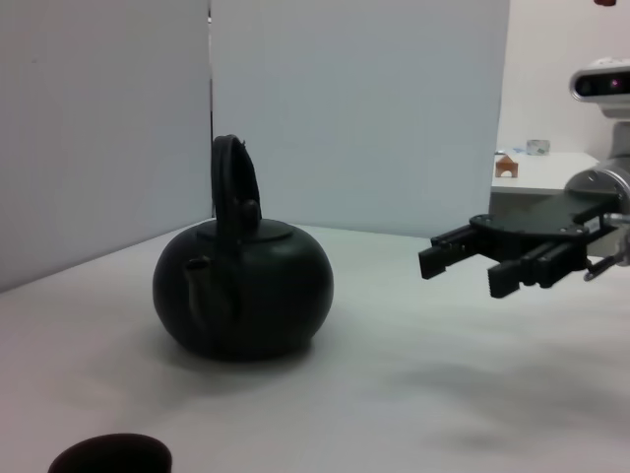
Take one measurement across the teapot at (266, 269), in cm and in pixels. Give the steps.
Real span ≈ 11.9 cm
Endpoints: (184, 231), (332, 299)
Apparent span = sqrt((332 - 184)^2 + (299 - 231)^2) = 163 px
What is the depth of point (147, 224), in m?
0.759
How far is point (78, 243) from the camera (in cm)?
64.9
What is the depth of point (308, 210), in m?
0.861
